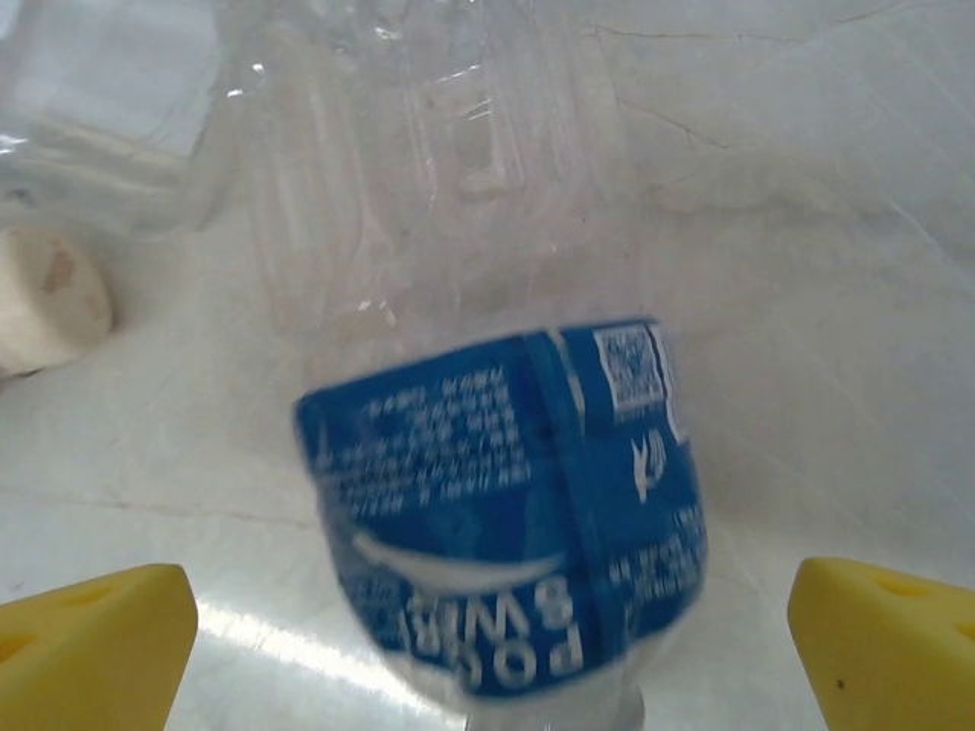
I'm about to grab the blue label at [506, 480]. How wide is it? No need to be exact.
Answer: 2 inches.
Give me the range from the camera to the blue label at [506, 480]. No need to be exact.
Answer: 3 inches.
